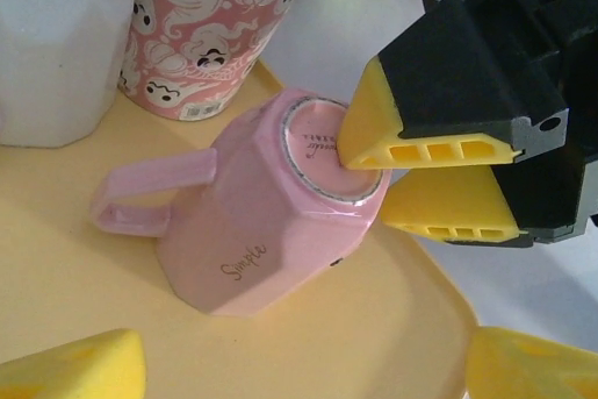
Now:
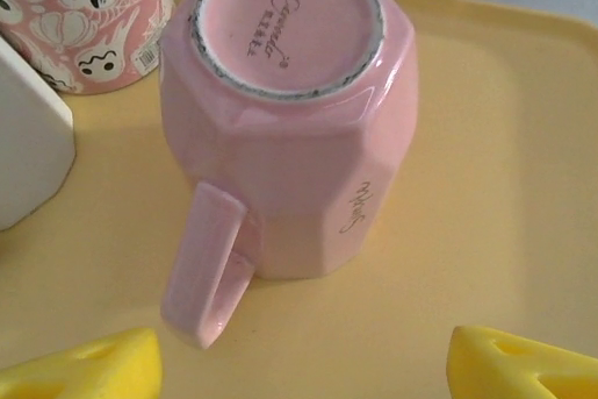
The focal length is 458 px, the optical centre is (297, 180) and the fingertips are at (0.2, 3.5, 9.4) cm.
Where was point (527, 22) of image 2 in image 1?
[440, 281]
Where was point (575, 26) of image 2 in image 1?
[465, 306]
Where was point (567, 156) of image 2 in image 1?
[408, 389]
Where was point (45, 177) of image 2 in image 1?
[62, 131]
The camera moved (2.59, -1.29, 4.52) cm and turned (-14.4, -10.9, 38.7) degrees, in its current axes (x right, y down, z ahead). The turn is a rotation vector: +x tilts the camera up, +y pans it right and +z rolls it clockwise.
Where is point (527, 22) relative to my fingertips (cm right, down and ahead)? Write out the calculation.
Same point in image 1: (440, 281)
Lens distortion: small
Without the rotation = (440, 281) rotated by (14.4, 10.9, -38.7) degrees = (534, 25)
Shift in x = 534 − 527 = 7 px, too small to triangulate
Depth ≈ 24.4 cm
Right of the camera ≈ 12.4 cm
Down from the camera ≈ -8.5 cm
From the fingertips = (right, down, depth) − fingertips = (12.4, -8.5, 24.4) − (0.2, 3.5, 9.4) = (12.2, -12.0, 15.0) cm
Would closing now pinch that exact spot? no
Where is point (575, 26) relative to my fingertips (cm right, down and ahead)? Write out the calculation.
Same point in image 1: (465, 306)
Lens distortion: small
Without the rotation = (465, 306) rotated by (14.4, 10.9, -38.7) degrees = (574, 28)
Shift in y = 28 − 26 = 2 px, too small to triangulate
Depth ≈ 24.0 cm
Right of the camera ≈ 14.7 cm
Down from the camera ≈ -8.2 cm
From the fingertips = (right, down, depth) − fingertips = (14.7, -8.2, 24.0) − (0.2, 3.5, 9.4) = (14.5, -11.7, 14.6) cm
Would closing now pinch that exact spot? no
